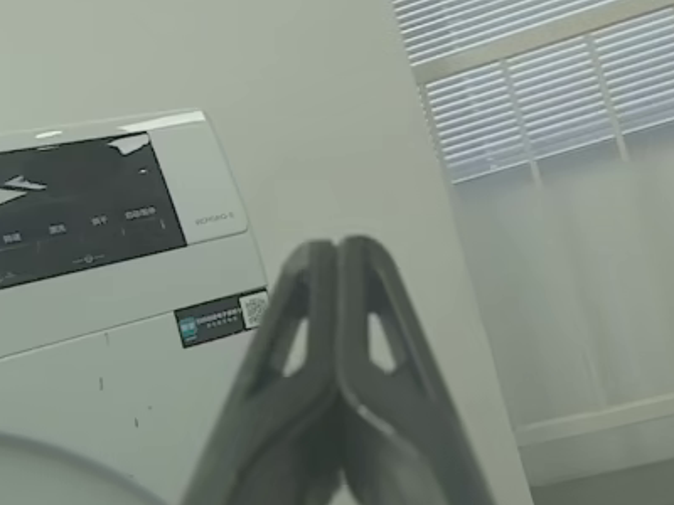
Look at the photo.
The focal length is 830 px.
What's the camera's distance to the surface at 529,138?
1891 millimeters
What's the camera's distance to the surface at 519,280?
1915 millimeters
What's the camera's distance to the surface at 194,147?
558 millimeters
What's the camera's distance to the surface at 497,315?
1913 millimeters
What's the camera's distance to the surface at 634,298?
1866 millimeters
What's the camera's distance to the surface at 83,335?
497 millimeters
